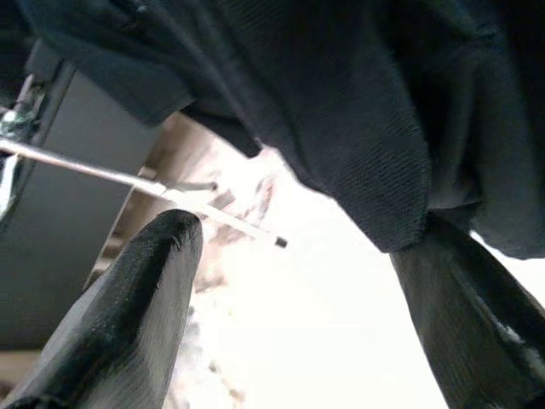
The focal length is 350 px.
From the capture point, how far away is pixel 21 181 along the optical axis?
1.037m

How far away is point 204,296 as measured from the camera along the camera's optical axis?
3.630ft

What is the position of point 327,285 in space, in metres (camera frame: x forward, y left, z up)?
(0.845, -0.128, -0.204)

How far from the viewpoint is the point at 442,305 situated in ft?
0.234

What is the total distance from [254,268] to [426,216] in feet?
3.099

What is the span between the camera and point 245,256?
3.396ft

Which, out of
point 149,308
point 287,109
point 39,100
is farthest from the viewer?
point 39,100

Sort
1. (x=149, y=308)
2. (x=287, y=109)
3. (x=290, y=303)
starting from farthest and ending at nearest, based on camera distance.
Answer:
(x=290, y=303) > (x=287, y=109) > (x=149, y=308)

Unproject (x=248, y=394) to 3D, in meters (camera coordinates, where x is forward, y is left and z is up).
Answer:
(0.905, 0.073, -0.507)

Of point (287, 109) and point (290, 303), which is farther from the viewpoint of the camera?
point (290, 303)

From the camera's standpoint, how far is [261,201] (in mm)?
1056

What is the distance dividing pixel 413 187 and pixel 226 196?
1126 mm

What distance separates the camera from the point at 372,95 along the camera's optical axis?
75mm

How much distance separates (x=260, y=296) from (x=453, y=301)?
92.8 cm

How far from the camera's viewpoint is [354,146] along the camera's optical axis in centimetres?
8.1

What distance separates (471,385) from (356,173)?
4.8cm

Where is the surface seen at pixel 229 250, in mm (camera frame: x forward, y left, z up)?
(1091, 146, -149)

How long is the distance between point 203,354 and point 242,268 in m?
0.290

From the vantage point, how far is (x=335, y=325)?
2.647 feet

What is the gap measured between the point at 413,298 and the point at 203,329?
1086 millimetres

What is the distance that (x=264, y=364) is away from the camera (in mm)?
898

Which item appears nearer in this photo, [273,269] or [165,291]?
[165,291]

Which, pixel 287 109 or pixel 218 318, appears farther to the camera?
pixel 218 318
